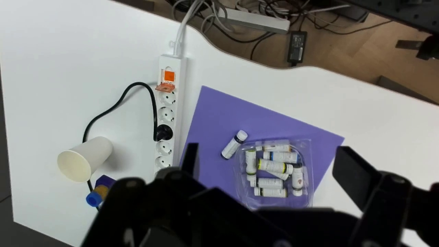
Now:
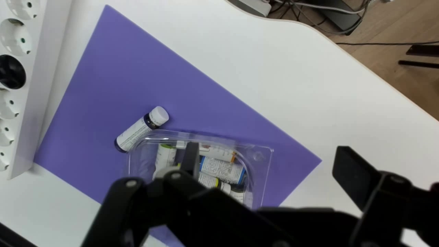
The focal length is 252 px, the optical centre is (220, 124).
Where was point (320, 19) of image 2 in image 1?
[334, 16]
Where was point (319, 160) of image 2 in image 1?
[343, 138]
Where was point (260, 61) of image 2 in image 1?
[291, 92]
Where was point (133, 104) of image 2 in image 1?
[225, 132]
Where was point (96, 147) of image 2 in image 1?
[209, 160]
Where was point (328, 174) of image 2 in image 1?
[350, 145]
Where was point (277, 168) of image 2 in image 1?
[318, 149]
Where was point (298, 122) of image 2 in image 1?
[323, 119]
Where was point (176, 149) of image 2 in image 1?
[256, 151]
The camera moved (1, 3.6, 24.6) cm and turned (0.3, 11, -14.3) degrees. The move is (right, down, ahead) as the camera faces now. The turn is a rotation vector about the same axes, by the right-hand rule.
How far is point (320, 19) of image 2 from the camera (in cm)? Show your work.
In image 1: (334, 16)
Lens distortion: small
Corrected for the turn = (334, 16) rotated by (-0.3, -11, 14.3) degrees = (301, 49)
Disparity in y = 49 − 19 = 30 px
Pixels from centre = 49 − 124 = -75 px
Depth = (focal length × move down − pixels from centre × move ahead) / disparity = (252 × 3.6 − (-75) × 24.6) / 30 = (907.2 − (-1845)) / 30 = 2752.2 / 30 = 91.7 cm
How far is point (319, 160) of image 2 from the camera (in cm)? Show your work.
In image 1: (343, 138)
Lens distortion: small
Corrected for the turn = (343, 138) rotated by (-0.3, -11, 14.3) degrees = (281, 161)
Disparity in x = 281 − 319 = -38 px
Pixels from centre = 281 − 220 = 61 px
Depth = (focal length × move right − pixels from centre × move ahead) / disparity = (252 × 1 − 61 × 24.6) / (-38) = (252 − 1500.6) / (-38) = -1248.6 / (-38) = 32.9 cm
